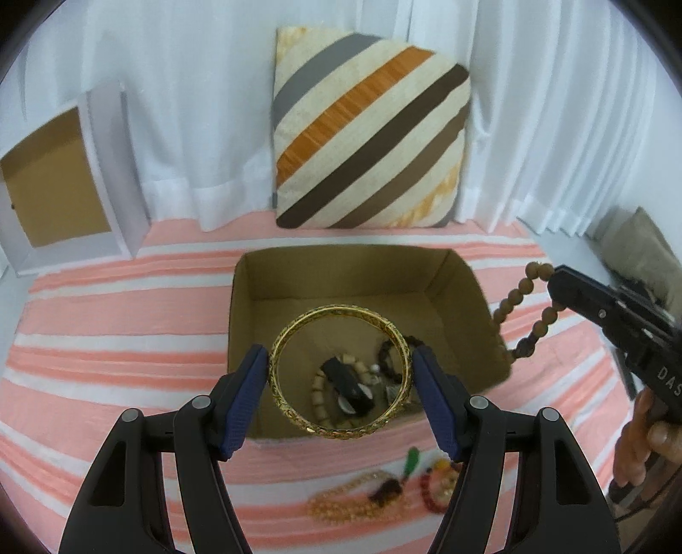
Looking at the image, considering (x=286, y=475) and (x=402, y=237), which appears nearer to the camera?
(x=286, y=475)

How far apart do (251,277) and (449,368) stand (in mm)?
285

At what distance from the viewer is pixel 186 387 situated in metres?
0.26

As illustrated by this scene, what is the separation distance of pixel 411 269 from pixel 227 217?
1.121 ft

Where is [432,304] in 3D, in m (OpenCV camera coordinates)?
(0.147, 0.034, 0.394)

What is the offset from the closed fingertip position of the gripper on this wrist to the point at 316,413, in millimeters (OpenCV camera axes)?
(-24, 106, 127)

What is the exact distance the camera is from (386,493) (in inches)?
7.82

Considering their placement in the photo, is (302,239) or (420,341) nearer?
(420,341)

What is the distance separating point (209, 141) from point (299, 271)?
0.26 meters

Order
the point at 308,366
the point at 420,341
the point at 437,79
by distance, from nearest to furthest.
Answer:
the point at 308,366, the point at 420,341, the point at 437,79

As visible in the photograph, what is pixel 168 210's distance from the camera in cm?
44.0

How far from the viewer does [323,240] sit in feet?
1.54

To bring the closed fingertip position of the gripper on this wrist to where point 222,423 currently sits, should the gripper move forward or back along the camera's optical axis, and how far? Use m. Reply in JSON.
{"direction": "back", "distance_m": 0.065}

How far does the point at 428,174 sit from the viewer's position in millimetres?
443

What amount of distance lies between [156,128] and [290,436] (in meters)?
0.50

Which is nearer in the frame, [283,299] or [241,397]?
[241,397]

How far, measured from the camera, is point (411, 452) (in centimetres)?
24.0

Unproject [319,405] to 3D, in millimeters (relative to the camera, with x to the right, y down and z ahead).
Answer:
(-20, 132, 259)

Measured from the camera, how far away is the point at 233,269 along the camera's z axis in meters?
0.39

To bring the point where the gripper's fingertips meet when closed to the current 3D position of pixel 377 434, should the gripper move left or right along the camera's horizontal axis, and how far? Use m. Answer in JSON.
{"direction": "right", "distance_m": 0.043}

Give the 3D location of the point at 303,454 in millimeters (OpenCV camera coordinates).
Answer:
(-36, 180, 230)

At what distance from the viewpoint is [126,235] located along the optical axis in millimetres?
343

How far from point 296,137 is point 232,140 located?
106 millimetres

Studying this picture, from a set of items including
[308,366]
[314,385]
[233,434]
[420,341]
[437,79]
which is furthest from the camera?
[437,79]

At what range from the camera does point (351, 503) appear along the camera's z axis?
0.20 metres

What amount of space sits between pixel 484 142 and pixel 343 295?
454mm

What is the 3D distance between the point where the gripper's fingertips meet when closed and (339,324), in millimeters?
218
